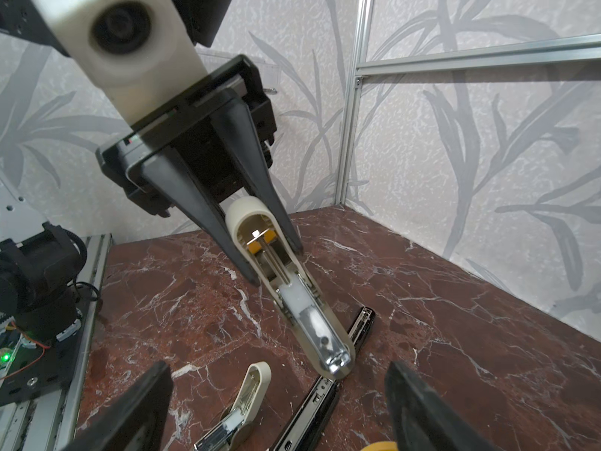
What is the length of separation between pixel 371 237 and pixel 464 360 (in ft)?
1.157

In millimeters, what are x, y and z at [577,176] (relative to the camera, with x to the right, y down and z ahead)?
(454, -76, 470)

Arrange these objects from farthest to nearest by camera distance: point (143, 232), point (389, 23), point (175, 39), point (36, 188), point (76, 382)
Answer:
point (389, 23)
point (143, 232)
point (36, 188)
point (76, 382)
point (175, 39)

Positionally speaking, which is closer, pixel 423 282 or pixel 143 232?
pixel 423 282

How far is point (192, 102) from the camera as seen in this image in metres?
0.135

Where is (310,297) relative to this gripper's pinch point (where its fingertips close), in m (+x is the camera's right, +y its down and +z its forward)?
(0.015, -0.014, 0.048)

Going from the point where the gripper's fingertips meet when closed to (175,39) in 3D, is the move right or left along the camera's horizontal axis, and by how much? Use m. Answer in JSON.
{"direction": "left", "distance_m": 0.037}

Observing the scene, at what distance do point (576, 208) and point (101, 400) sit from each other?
2.479 ft

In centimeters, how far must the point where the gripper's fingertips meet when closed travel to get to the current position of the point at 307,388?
27.1

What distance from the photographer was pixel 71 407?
0.265 meters

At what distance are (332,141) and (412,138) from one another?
25.3 cm

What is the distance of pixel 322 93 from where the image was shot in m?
0.783

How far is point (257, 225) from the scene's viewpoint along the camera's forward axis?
0.120 metres

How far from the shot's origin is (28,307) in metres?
0.279

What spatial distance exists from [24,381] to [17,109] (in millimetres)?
488

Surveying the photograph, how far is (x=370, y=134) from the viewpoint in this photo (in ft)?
2.652

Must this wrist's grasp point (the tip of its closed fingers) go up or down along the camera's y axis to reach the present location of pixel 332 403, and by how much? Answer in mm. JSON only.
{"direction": "down", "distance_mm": 146}

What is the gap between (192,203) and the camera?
121mm

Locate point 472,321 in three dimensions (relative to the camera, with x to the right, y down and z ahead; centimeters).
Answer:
(28.5, 15.1, 45.7)

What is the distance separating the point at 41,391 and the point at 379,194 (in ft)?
2.690

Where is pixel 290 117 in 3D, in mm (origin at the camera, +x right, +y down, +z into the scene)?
(-35, -299, 757)

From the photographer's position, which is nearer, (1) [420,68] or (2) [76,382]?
(2) [76,382]

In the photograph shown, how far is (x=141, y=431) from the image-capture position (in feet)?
0.230

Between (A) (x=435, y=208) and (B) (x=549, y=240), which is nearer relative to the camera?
(B) (x=549, y=240)

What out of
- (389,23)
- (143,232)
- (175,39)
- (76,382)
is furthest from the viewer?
(389,23)

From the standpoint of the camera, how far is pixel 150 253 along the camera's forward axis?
55.0 centimetres

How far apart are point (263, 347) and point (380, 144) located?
0.642 metres
